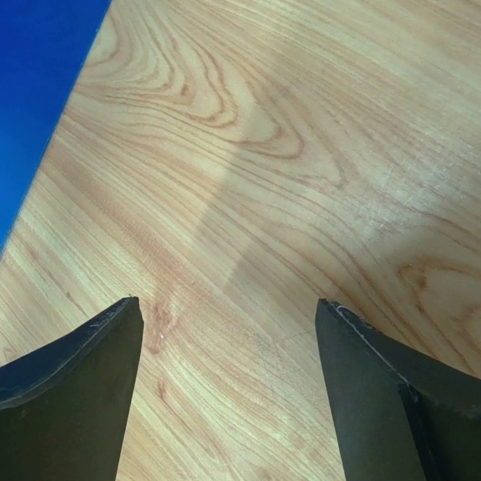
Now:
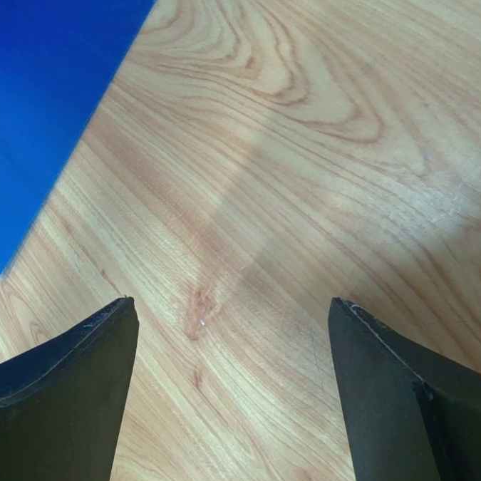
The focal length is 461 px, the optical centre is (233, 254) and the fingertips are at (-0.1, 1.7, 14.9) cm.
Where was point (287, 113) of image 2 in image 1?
[220, 135]
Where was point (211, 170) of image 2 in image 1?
[158, 191]
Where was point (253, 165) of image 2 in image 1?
[194, 185]
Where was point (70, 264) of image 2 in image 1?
[38, 289]
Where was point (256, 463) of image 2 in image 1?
[220, 467]
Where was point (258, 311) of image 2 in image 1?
[210, 321]
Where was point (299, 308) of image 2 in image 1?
[245, 315]
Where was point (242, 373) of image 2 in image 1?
[201, 381]
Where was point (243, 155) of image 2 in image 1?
[185, 176]
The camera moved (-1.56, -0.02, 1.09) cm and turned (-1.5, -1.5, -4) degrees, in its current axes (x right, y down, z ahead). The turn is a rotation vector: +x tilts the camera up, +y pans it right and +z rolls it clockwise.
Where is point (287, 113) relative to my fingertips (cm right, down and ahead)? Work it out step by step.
Same point in image 1: (220, 135)
Lens distortion: small
With the camera's turn undone = (220, 135) rotated by (1.5, 1.5, 4) degrees = (241, 122)
Disparity in x = 241 − 287 = -46 px
Pixels from centre = 241 − 233 = 8 px
Depth = (focal length × move right − pixels from centre × move ahead) / disparity = (461 × (-1.56) − 8 × 1.09) / (-46) = (-719.16 − 8.72) / (-46) = -727.88 / (-46) = 15.8 cm
Right of the camera = (x − centre x) × depth / focal length = (287 − 233) × 15.8 / 461 = 1.9 cm
Down from the camera = (y − centre y) × depth / focal length = (113 − 254) × 15.8 / 461 = -4.8 cm
From the fingertips = (right, down, depth) − fingertips = (1.9, -4.8, 15.8) − (-0.1, 1.7, 14.9) = (2.0, -6.5, 0.9) cm
Would the fingertips close on that exact spot? no
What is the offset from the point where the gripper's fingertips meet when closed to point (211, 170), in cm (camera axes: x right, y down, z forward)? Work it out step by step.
Same point in image 1: (158, 191)
Lens distortion: small
With the camera's turn undone = (158, 191) rotated by (1.5, 1.5, 4) degrees = (175, 174)
Disparity in x = 175 − 211 = -36 px
Pixels from centre = 175 − 233 = -58 px
Depth = (focal length × move right − pixels from centre × move ahead) / disparity = (461 × (-1.56) − (-58) × 1.09) / (-36) = (-719.16 − (-63.22)) / (-36) = -655.94 / (-36) = 18.2 cm
Right of the camera = (x − centre x) × depth / focal length = (211 − 233) × 18.2 / 461 = -0.9 cm
Down from the camera = (y − centre y) × depth / focal length = (170 − 254) × 18.2 / 461 = -3.3 cm
From the fingertips = (right, down, depth) − fingertips = (-0.9, -3.3, 18.2) − (-0.1, 1.7, 14.9) = (-0.8, -5.0, 3.3) cm
Would the fingertips close on that exact spot? no
